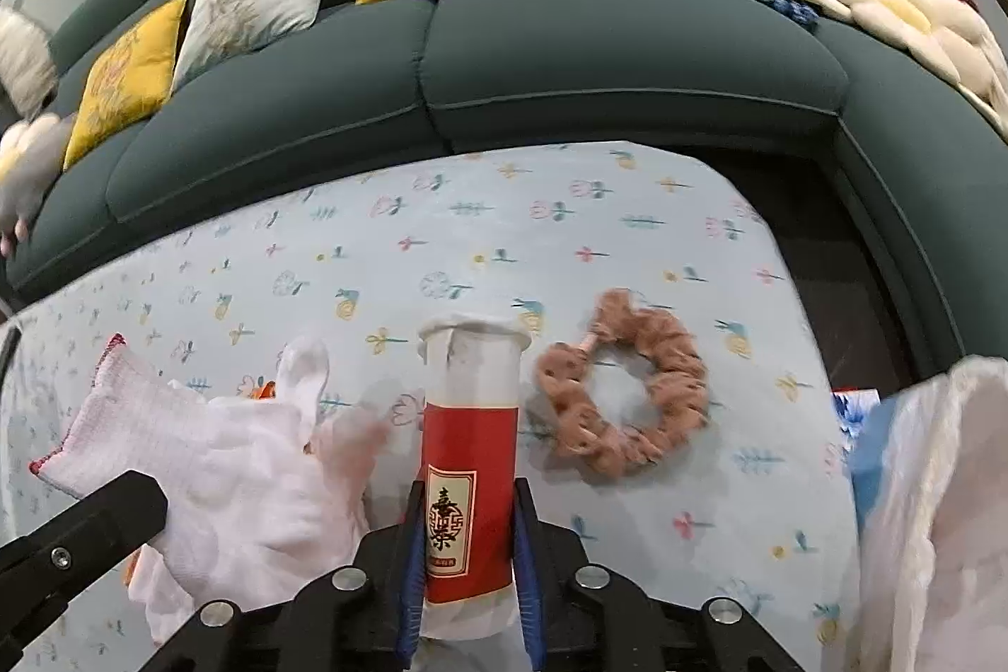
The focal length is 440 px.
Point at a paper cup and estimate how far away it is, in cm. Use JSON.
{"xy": [470, 354], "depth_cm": 9.8}
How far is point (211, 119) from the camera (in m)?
0.553
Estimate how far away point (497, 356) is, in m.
0.100
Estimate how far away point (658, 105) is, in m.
0.493
